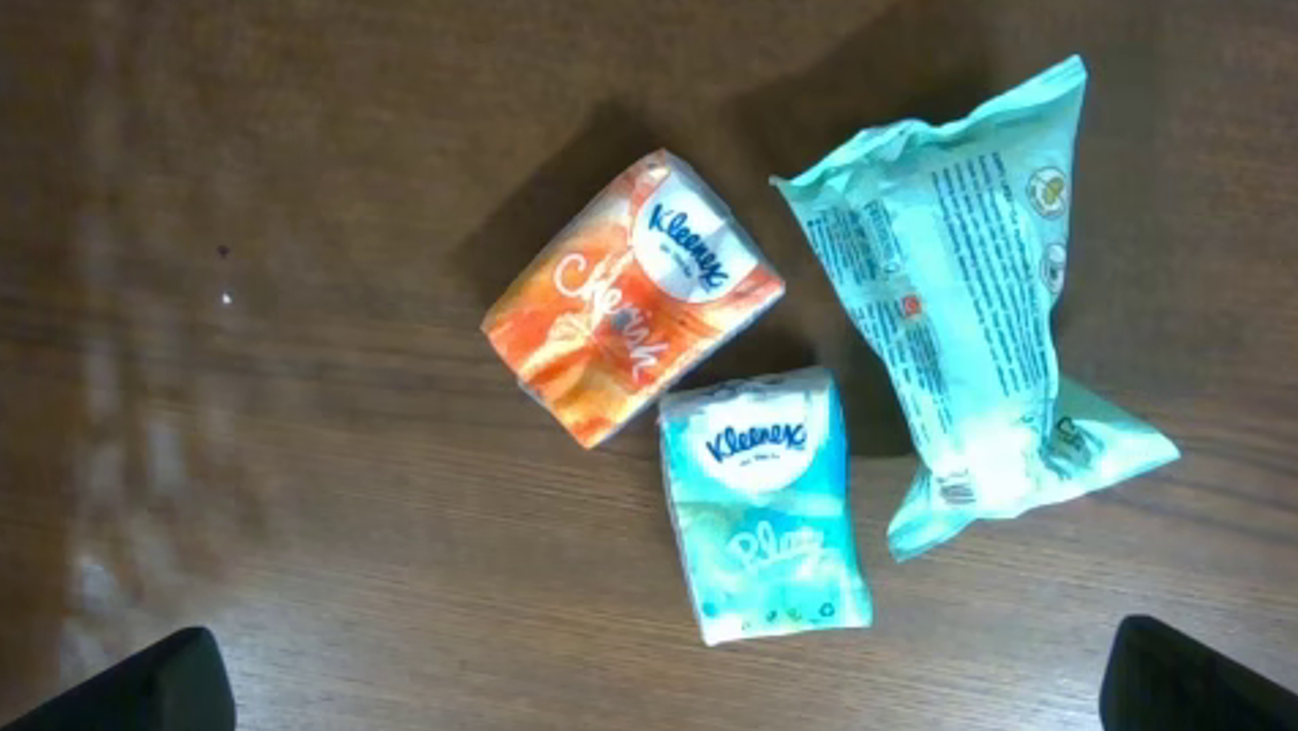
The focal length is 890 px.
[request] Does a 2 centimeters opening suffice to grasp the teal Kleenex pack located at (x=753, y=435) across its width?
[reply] no
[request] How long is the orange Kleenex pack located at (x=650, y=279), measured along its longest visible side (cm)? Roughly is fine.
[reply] It measures roughly 8 centimeters.
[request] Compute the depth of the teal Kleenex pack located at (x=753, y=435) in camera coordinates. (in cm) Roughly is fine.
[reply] Roughly 25 centimeters.
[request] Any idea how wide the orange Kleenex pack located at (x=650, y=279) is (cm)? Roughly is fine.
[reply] That'd be about 5 centimeters.
